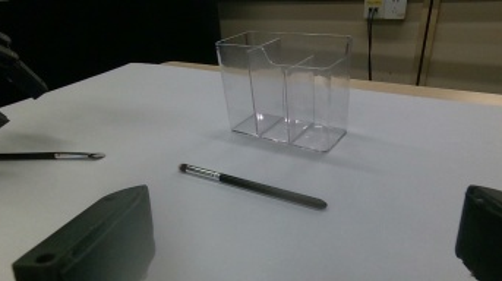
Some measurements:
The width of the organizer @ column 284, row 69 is 5 inches.
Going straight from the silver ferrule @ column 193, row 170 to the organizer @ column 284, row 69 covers 5 inches.
